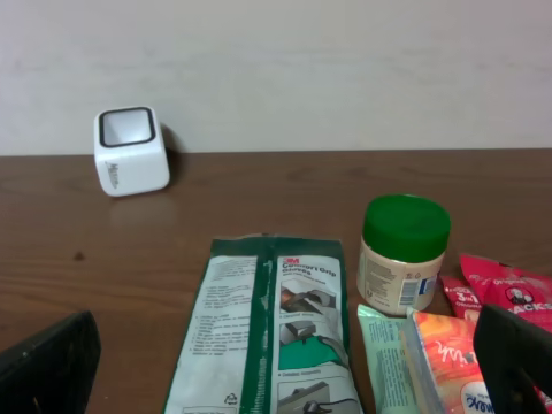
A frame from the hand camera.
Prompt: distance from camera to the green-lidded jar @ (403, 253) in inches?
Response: about 10.9 inches

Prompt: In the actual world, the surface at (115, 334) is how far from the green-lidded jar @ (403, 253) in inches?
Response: about 9.5 inches

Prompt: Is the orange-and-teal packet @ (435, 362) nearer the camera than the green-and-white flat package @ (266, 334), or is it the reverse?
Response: the orange-and-teal packet

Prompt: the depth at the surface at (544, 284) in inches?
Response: about 11.5 inches

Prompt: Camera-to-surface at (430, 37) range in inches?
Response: about 20.6 inches

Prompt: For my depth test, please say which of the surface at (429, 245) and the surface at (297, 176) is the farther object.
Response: the surface at (297, 176)

